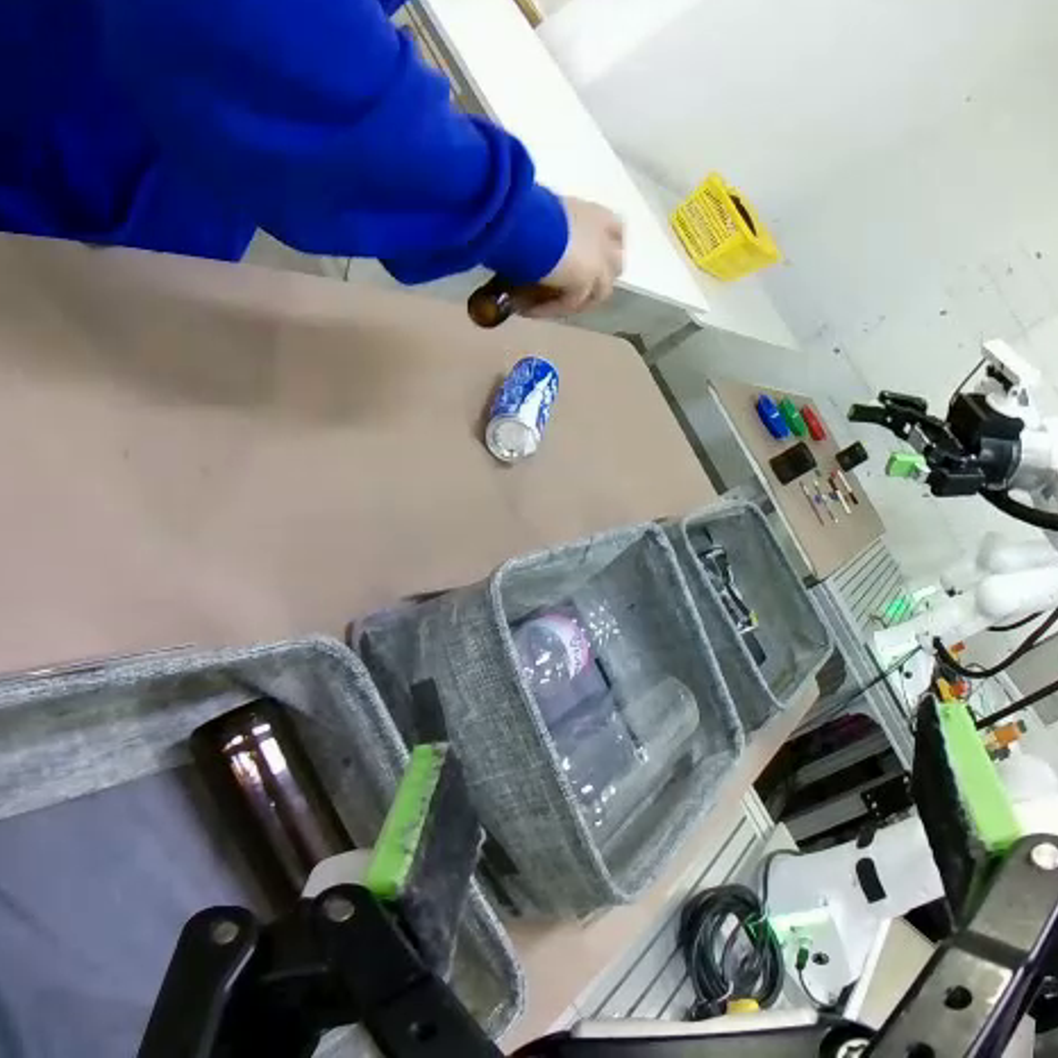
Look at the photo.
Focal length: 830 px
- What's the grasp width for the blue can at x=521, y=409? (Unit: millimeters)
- 55 mm
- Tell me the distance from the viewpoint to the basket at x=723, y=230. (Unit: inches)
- 86.5 in
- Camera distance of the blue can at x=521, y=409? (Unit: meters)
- 0.740 m
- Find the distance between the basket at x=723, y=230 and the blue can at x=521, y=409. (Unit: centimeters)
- 165.5 cm
